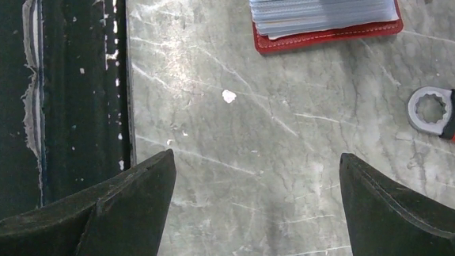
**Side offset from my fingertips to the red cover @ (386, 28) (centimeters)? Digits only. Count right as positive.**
8.8

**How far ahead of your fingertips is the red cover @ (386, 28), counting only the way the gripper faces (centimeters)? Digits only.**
12.0

